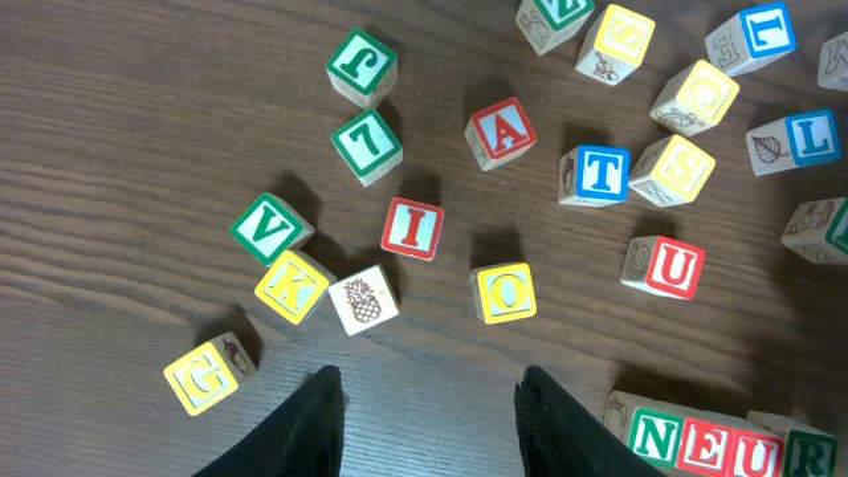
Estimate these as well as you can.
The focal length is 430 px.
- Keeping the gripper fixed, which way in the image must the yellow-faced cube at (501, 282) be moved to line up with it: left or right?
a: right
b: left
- b: left
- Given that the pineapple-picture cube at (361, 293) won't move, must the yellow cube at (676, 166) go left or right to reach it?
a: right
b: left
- b: left
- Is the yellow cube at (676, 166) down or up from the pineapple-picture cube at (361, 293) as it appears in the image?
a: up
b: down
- a: up
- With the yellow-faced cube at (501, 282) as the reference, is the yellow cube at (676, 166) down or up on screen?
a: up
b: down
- a: up
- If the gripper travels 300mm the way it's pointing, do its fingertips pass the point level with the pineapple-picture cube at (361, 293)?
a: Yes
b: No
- a: Yes
